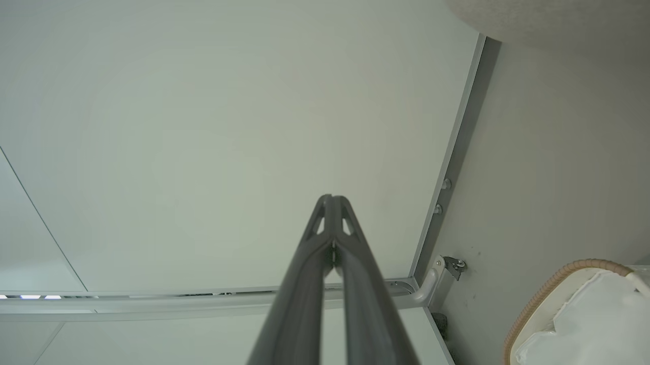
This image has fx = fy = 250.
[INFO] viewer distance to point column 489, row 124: 64.5 centimetres
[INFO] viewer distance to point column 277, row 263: 84.6 centimetres
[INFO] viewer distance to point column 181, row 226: 73.3 centimetres
